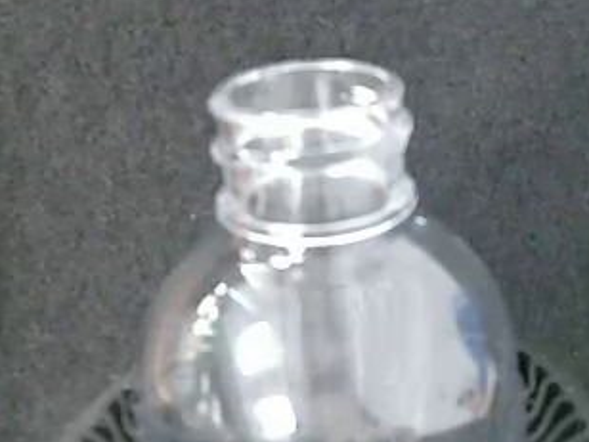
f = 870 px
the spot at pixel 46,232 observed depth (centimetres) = 19
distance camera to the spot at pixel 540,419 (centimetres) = 11
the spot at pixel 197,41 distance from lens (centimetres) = 20
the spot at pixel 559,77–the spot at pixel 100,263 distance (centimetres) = 11
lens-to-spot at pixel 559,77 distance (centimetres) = 19
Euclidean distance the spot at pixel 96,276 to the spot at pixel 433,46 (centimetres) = 9
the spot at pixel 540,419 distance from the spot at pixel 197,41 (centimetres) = 12
